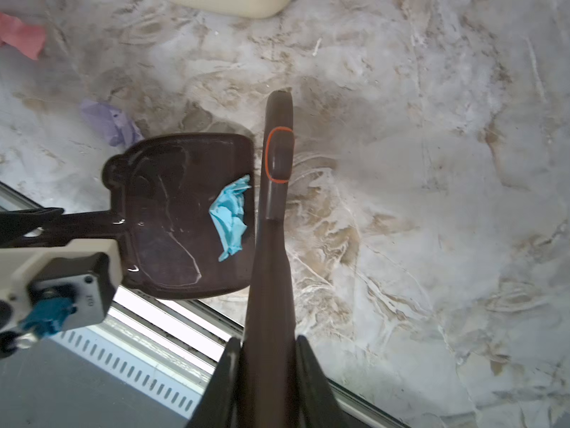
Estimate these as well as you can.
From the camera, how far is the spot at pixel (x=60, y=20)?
approximately 24.7 cm
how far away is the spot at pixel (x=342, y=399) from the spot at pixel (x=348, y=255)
approximately 18.1 cm
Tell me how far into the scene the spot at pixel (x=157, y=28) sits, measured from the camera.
approximately 25.3 cm
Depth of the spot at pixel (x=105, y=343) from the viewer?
approximately 29.4 cm
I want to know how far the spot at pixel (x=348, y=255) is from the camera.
approximately 29.4 cm
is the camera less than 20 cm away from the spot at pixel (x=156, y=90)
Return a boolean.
false
